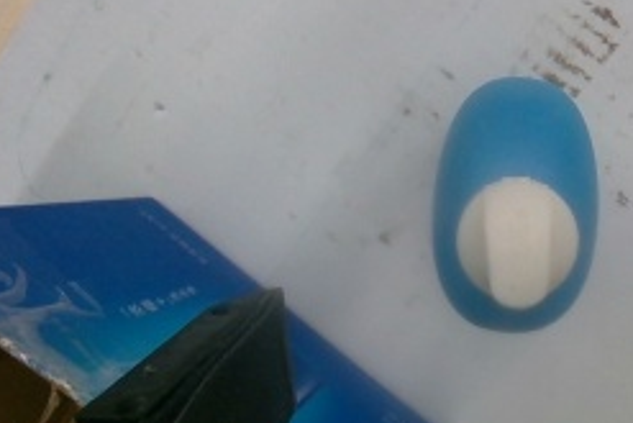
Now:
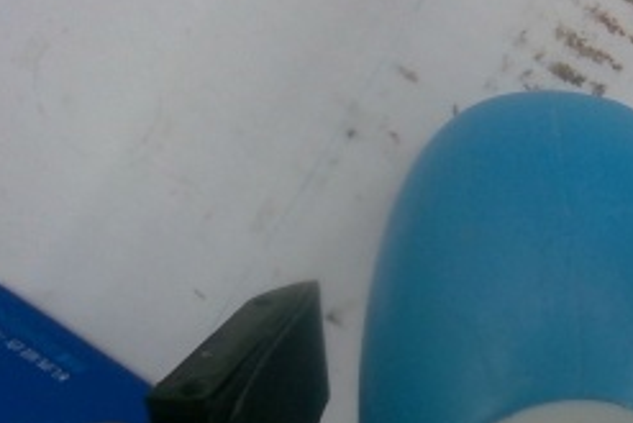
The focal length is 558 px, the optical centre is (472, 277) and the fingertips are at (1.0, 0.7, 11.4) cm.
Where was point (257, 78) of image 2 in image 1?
[346, 70]
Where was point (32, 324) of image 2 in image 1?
[179, 227]
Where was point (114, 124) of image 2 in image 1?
[247, 96]
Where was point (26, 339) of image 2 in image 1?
[181, 234]
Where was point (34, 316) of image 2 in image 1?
[179, 223]
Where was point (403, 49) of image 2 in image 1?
[446, 57]
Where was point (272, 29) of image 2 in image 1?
[360, 38]
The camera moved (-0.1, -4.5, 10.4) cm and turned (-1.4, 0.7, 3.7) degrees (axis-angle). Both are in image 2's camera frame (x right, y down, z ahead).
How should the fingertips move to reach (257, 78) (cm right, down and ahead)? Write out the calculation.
In image 1: (346, 70)
Lens distortion: small
Corrected for the turn = (346, 70) rotated by (1.4, -0.7, -3.7) degrees = (324, 63)
Disparity in x = 324 - 257 = 67 px
Pixels from centre = 324 - 472 = -148 px
Depth = (focal length * move right - pixels from centre * move ahead) / disparity = (558 * (-0.1) - (-148) * 10.4) / 67 = (-55.8 - (-1539.2)) / 67 = 1483.4 / 67 = 22.1 cm
Right of the camera = (x - centre x) * depth / focal length = (257 - 472) * 22.1 / 558 = -8.5 cm
Down from the camera = (y - centre y) * depth / focal length = (78 - 277) * 22.1 / 558 = -7.9 cm
Offset = (right, down, depth) - fingertips = (-8.5, -7.9, 22.1) - (1.0, 0.7, 11.4) = (-9.5, -8.6, 10.7) cm
Would the fingertips close on that exact spot? no
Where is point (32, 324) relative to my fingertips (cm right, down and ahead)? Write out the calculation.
In image 1: (179, 227)
Lens distortion: small
Corrected for the turn = (179, 227) rotated by (1.4, -0.7, -3.7) degrees = (167, 232)
Disparity in x = 167 - 32 = 135 px
Pixels from centre = 167 - 472 = -305 px
Depth = (focal length * move right - pixels from centre * move ahead) / disparity = (558 * (-0.1) - (-305) * 10.4) / 135 = (-55.8 - (-3172)) / 135 = 3116.2 / 135 = 23.1 cm
Right of the camera ≈ -18.5 cm
Down from the camera ≈ 2.0 cm
Offset = (right, down, depth) - fingertips = (-18.5, 2.0, 23.1) - (1.0, 0.7, 11.4) = (-19.5, 1.3, 11.7) cm
Would the fingertips close on that exact spot? no
